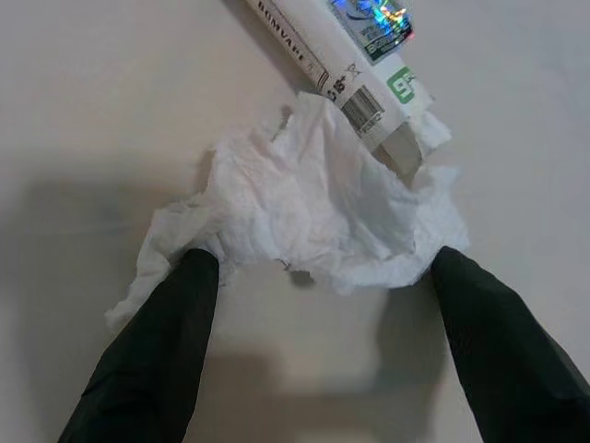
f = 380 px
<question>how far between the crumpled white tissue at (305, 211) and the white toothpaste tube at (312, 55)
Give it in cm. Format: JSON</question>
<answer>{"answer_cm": 4.1}</answer>
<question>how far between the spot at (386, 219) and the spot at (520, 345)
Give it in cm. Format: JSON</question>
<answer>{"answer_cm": 3.9}</answer>
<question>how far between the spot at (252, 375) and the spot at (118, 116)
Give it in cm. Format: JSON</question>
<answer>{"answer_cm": 7.2}</answer>
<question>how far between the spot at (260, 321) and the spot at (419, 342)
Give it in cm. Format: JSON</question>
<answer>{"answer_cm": 4.1}</answer>
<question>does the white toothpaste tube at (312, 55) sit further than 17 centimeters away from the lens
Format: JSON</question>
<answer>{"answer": false}</answer>
